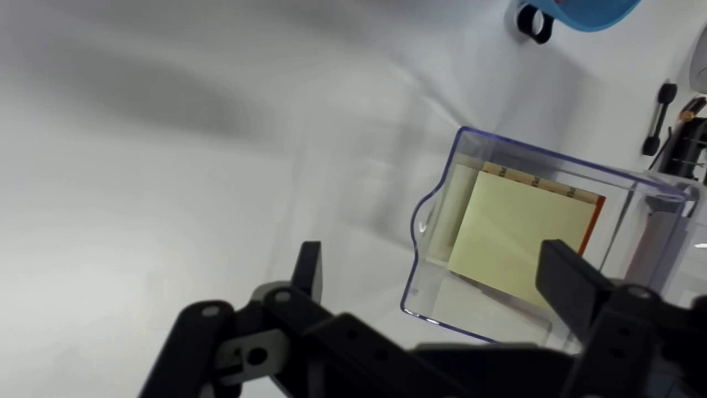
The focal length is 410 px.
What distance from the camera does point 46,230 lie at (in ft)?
0.53

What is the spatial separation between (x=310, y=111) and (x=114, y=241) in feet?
0.36

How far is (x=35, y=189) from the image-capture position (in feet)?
0.51

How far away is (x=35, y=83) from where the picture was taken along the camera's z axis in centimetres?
14.4

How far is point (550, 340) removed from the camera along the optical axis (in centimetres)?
25.7

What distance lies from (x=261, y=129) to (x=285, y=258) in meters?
0.08

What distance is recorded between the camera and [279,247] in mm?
227

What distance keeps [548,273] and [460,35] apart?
0.17 meters

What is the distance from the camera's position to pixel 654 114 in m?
0.48

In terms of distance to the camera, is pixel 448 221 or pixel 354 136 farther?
pixel 448 221

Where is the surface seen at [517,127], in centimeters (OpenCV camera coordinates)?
(12.9, -5.9, 32.4)

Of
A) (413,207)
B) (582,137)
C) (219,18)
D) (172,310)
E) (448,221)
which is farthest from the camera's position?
(582,137)

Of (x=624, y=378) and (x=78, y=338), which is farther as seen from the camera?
(x=78, y=338)

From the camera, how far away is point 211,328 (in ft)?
0.33

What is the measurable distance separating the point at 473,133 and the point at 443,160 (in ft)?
0.10

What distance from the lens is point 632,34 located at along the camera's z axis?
0.39 meters

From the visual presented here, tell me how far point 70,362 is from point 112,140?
10.3 cm

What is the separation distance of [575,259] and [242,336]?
0.362 feet

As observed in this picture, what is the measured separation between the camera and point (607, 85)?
39.0cm

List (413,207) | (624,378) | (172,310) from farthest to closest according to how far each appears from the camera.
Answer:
(413,207) → (172,310) → (624,378)

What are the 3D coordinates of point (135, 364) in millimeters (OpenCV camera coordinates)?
(-108, 80, 199)

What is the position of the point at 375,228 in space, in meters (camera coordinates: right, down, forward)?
(0.013, 0.018, 0.267)
